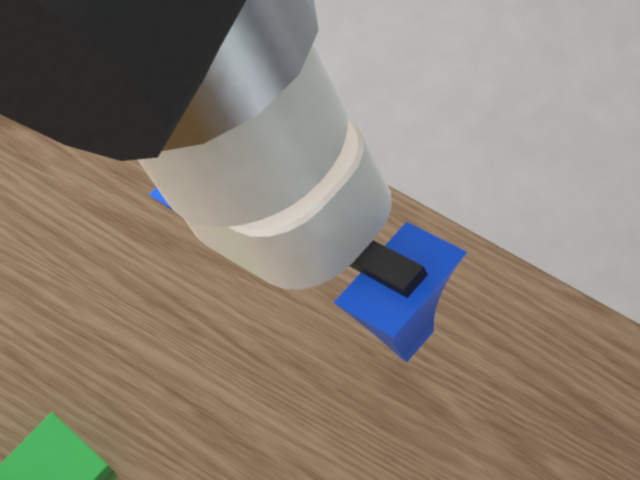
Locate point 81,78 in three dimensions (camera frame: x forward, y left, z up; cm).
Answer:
(36.0, 6.3, 4.3)

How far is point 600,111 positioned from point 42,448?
3.861ft

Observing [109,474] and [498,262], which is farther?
[498,262]

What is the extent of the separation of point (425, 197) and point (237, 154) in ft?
4.315

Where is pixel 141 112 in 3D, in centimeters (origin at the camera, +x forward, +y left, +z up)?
(36.1, 4.8, 3.4)

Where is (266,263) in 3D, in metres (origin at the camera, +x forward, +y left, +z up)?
(0.466, 0.018, -0.008)

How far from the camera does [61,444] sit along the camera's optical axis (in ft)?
2.496

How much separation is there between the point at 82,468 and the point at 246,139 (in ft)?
1.259

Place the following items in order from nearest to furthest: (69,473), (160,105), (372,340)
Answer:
(160,105)
(69,473)
(372,340)

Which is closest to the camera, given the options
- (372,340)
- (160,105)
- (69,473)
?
(160,105)

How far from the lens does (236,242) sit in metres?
0.469

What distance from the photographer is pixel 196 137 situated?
1.349ft

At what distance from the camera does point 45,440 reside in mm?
761

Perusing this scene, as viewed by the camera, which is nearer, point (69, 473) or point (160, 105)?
point (160, 105)

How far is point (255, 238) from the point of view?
1.491ft

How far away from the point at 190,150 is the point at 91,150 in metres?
0.031

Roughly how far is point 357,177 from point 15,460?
0.380 m

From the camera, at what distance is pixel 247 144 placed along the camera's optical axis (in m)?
0.427

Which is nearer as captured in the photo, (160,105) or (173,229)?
(160,105)

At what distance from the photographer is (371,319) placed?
1.520 ft

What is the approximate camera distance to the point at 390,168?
1.746 m

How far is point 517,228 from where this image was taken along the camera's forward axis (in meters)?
1.720

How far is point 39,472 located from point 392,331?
1.191 feet
